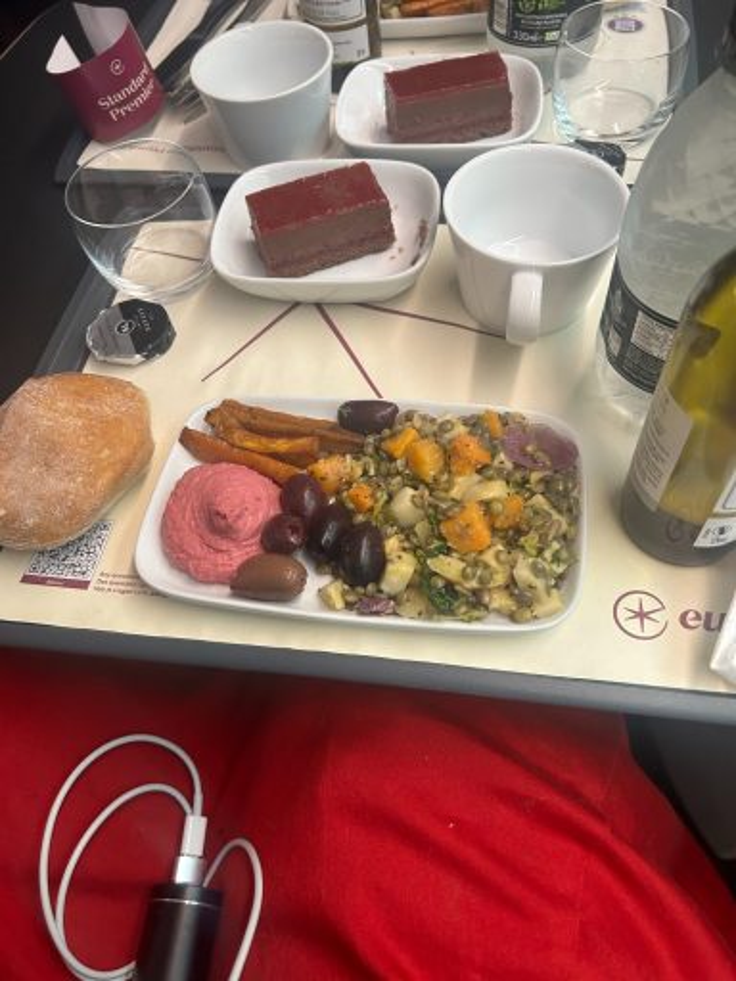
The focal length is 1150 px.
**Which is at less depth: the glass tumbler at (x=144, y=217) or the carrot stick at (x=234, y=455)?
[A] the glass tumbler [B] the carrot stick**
[B] the carrot stick

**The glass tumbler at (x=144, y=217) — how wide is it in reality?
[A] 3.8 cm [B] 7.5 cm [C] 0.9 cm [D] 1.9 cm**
[B] 7.5 cm

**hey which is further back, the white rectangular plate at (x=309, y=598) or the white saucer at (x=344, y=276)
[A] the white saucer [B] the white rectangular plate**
[A] the white saucer

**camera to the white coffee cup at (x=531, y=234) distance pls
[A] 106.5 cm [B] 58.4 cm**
[B] 58.4 cm

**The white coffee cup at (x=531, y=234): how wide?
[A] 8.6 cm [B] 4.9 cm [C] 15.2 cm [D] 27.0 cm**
[A] 8.6 cm

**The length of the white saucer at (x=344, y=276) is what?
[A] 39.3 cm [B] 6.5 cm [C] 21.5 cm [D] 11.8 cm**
[D] 11.8 cm

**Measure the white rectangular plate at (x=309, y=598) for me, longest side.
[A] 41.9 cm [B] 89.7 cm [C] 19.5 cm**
[C] 19.5 cm

